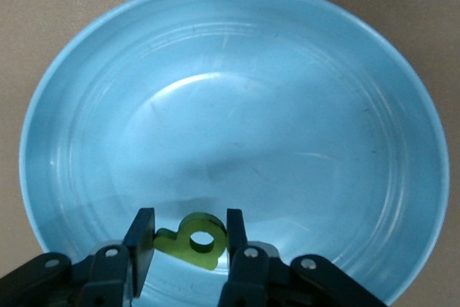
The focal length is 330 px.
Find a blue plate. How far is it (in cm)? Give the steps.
Location: (89, 62)
Edges: (30, 103), (448, 160)
Apparent span = √((448 − 30)² + (160 − 103)²) = 422 px
Physical span ≈ 18.2 cm
Depth = focal length × physical span / apparent span = 330 × 18.2 / 422 = 14.2 cm
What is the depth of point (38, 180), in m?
0.163
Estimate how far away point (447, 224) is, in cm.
17.5
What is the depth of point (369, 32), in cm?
12.1
